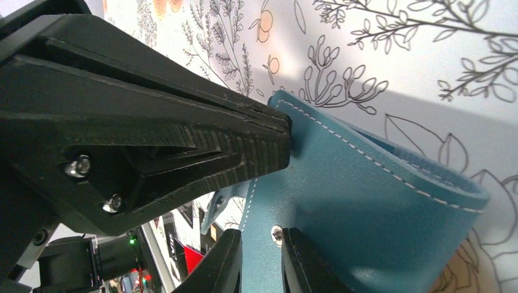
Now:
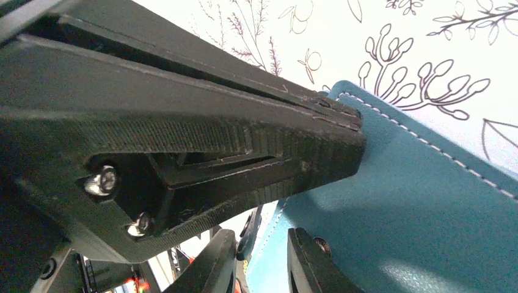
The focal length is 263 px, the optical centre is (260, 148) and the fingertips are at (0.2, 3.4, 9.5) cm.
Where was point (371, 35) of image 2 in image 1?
[312, 44]
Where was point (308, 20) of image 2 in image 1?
[269, 31]
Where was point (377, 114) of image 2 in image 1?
[305, 116]
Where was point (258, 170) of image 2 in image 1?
[210, 161]
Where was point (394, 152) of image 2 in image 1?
[318, 146]
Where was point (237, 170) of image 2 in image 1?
[195, 162]
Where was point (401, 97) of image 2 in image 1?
[332, 96]
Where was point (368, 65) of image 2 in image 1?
[310, 69]
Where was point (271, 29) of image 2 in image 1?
[244, 38]
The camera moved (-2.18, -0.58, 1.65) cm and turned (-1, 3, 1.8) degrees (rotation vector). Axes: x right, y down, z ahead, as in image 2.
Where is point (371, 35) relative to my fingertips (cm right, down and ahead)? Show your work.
In image 1: (312, 44)
Lens distortion: small
With the camera's turn undone = (312, 44) rotated by (1, -3, -1.8) degrees = (295, 38)
Disparity in x = 295 − 371 = -76 px
Pixels from centre = 295 − 260 = 35 px
Depth = (focal length × move right − pixels from centre × move ahead) ÷ disparity = (263 × (-2.18) − 35 × 1.65) ÷ (-76) = (-573.34 − 57.75) ÷ (-76) = -631.09 ÷ (-76) = 8.3 cm
Right of the camera = (x − centre x) × depth ÷ focal length = (371 − 260) × 8.3 ÷ 263 = 3.5 cm
Down from the camera = (y − centre y) × depth ÷ focal length = (35 − 148) × 8.3 ÷ 263 = -3.6 cm
From the fingertips = (right, down, depth) − fingertips = (3.5, -3.6, 8.3) − (0.2, 3.4, 9.5) = (3.3, -7.0, -1.2) cm
Between the fingers? no
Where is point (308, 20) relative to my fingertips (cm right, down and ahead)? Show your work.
In image 1: (269, 31)
Lens distortion: small
With the camera's turn undone = (269, 31) rotated by (1, -3, -1.8) degrees = (251, 25)
Disparity in x = 251 − 308 = -57 px
Pixels from centre = 251 − 260 = -9 px
Depth = (focal length × move right − pixels from centre × move ahead) ÷ disparity = (263 × (-2.18) − (-9) × 1.65) ÷ (-57) = (-573.34 − (-14.85)) ÷ (-57) = -558.49 ÷ (-57) = 9.8 cm
Right of the camera = (x − centre x) × depth ÷ focal length = (308 − 260) × 9.8 ÷ 263 = 1.8 cm
Down from the camera = (y − centre y) × depth ÷ focal length = (20 − 148) × 9.8 ÷ 263 = -4.8 cm
From the fingertips = (right, down, depth) − fingertips = (1.8, -4.8, 9.8) − (0.2, 3.4, 9.5) = (1.6, -8.2, 0.3) cm
Between the fingers? no
